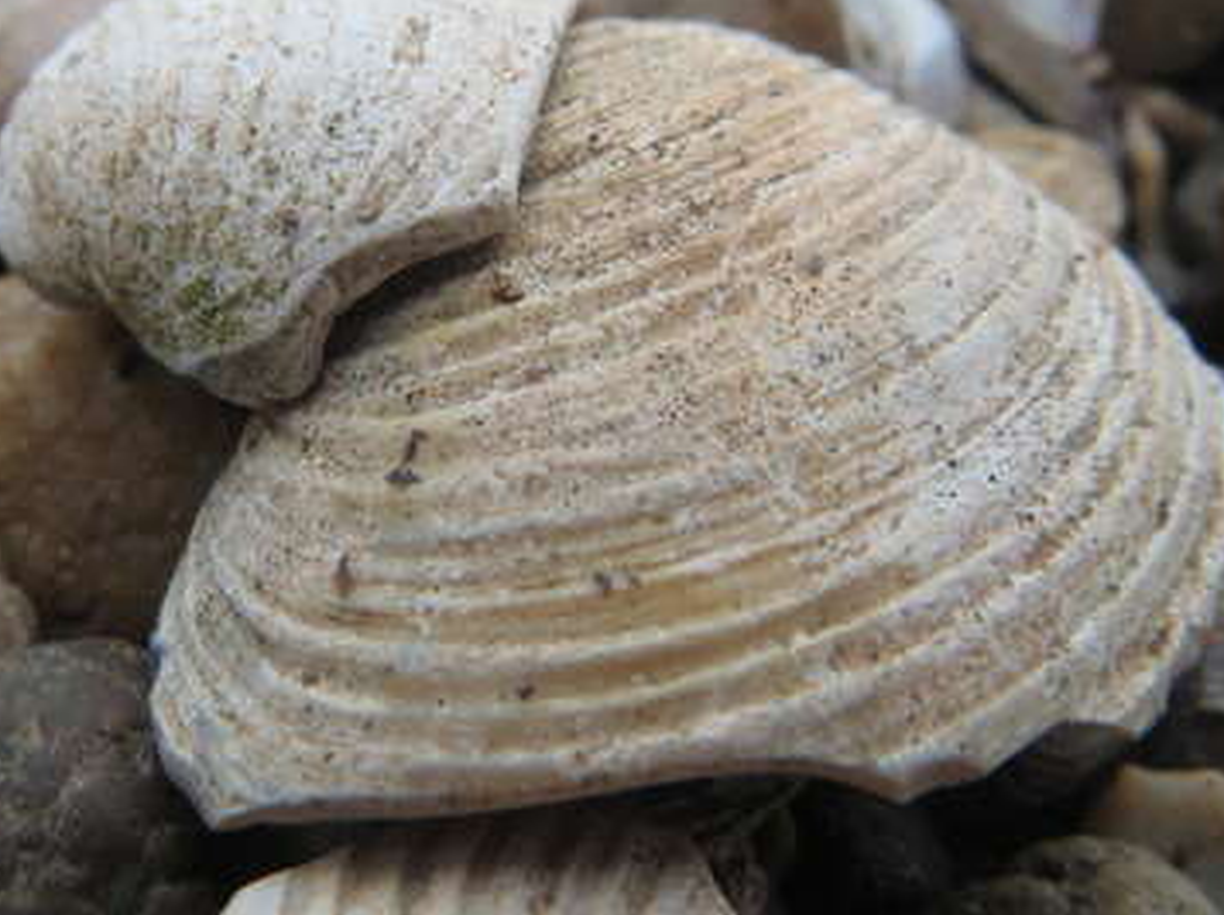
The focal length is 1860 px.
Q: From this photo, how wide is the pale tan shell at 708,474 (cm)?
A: roughly 2.4 centimetres
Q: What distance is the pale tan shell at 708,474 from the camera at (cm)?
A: roughly 4.1 centimetres
